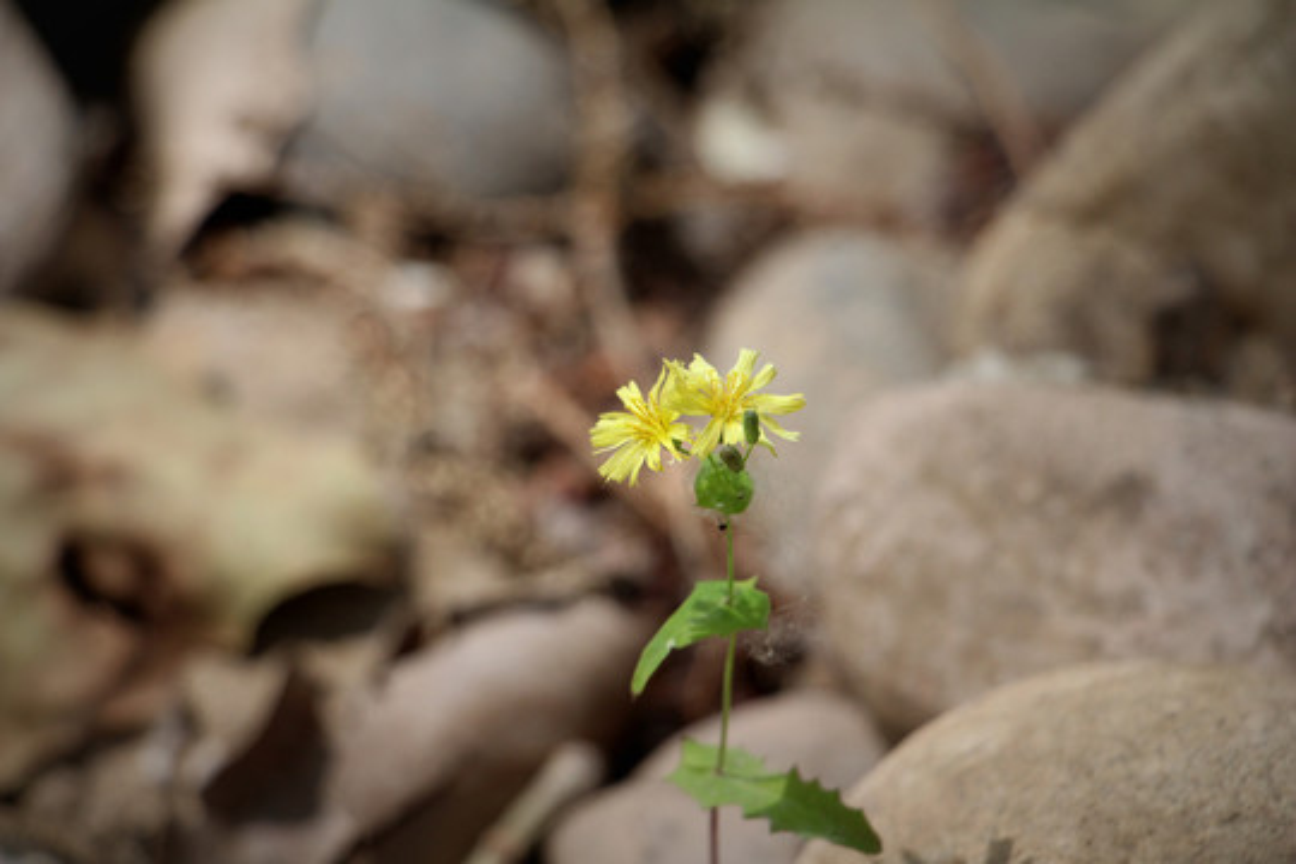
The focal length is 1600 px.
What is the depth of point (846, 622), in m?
0.311
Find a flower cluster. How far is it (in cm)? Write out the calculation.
Pixel: (694, 404)
Opposite edges: (594, 445), (800, 394)
Apparent size = √((800 - 594)² + (445 - 394)²) = 212 px
Real size ≈ 2.6 cm
Distance from the camera = focal length × real size / apparent size = 1600 × 2.6 / 212 = 19.6 cm
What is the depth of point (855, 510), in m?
0.315
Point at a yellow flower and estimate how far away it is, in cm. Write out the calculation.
Pixel: (728, 399)
Opposite edges: (668, 387), (800, 409)
Apparent size = √((800 - 668)² + (409 - 387)²) = 134 px
Real size ≈ 1.7 cm
Distance from the camera = focal length × real size / apparent size = 1600 × 1.7 / 134 = 20.3 cm
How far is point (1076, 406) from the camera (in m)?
0.308
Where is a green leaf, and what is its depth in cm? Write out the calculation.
Pixel: (774, 798)
Opposite edges: (680, 759), (879, 841)
Apparent size = √((879 - 680)² + (841 - 759)²) = 215 px
Real size ≈ 2.8 cm
Distance from the camera = focal length × real size / apparent size = 1600 × 2.8 / 215 = 20.8 cm
